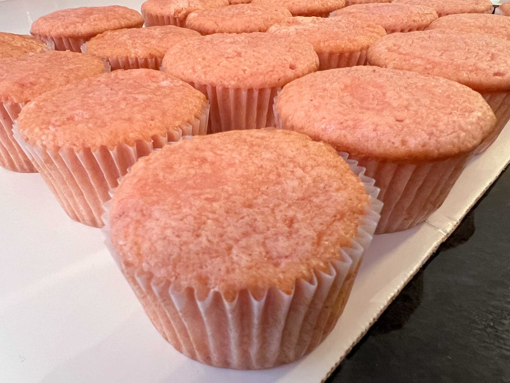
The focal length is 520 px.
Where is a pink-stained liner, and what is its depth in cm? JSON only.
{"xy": [249, 314], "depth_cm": 12.9}
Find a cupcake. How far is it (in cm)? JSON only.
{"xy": [242, 243], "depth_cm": 13.0}
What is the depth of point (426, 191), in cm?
18.4
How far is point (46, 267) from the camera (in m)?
0.175
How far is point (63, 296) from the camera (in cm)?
16.5
